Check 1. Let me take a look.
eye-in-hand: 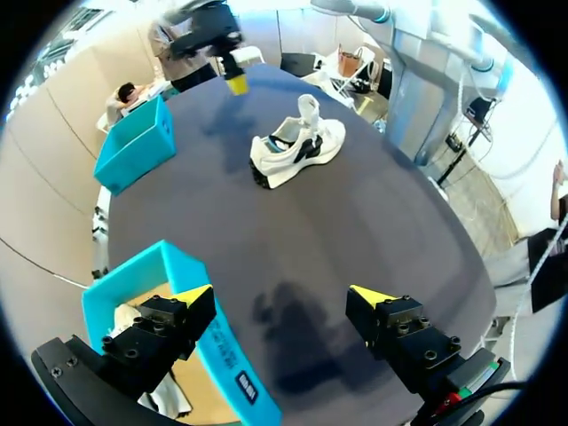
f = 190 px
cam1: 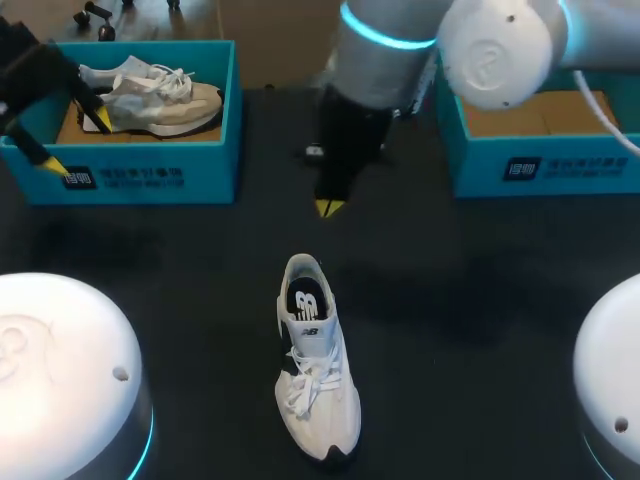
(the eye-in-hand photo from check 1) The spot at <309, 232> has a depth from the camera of 38.9 cm.
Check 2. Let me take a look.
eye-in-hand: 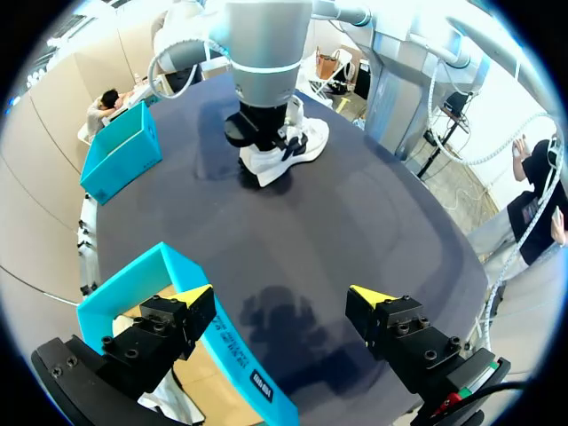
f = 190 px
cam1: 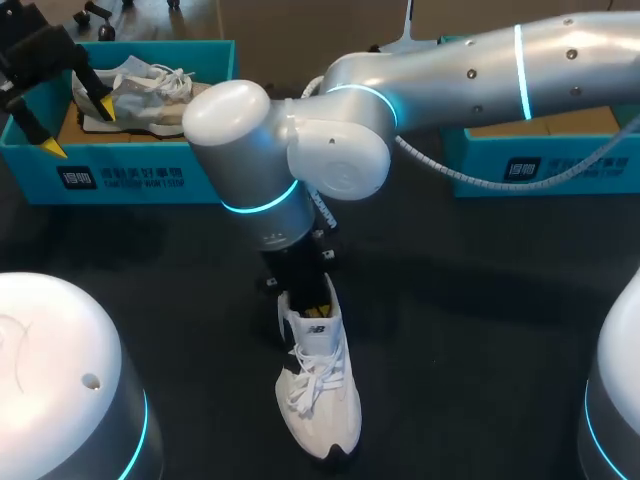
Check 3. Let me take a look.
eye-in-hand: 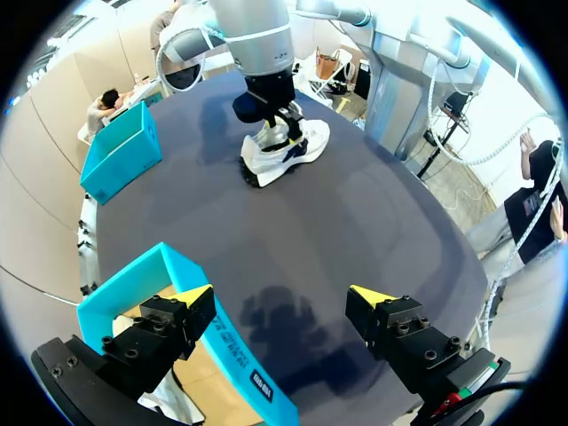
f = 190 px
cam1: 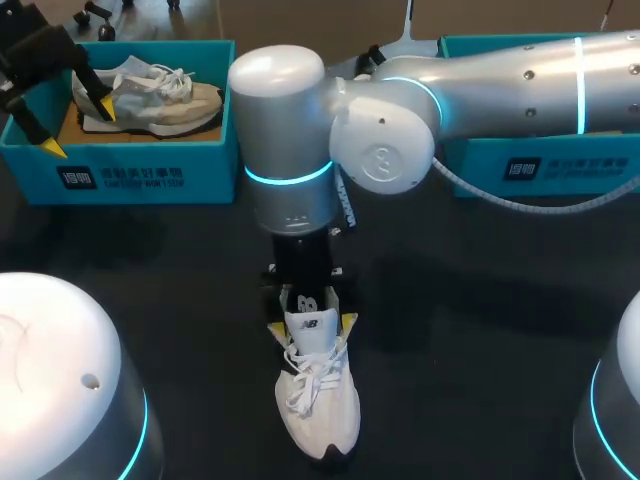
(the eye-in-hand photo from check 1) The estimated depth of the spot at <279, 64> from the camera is 180.1 cm.
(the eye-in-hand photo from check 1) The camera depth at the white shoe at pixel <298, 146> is 38.5 cm.
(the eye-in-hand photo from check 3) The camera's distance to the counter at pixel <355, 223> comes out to 40.6 cm.
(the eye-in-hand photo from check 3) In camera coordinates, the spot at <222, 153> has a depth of 51.9 cm.
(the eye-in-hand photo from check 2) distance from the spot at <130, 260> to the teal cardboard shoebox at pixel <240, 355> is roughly 37.0 cm
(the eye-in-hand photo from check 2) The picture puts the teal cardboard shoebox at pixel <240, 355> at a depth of 23.3 cm.
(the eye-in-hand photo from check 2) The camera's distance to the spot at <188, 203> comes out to 43.6 cm.
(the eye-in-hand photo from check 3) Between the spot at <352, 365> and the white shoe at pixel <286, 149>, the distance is 48.3 cm.
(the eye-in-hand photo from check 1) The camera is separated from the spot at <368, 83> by 197.4 cm.
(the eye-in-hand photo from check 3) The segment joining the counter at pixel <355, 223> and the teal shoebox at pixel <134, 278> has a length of 46.4 cm.
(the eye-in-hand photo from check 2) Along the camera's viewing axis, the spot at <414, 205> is 42.8 cm out.
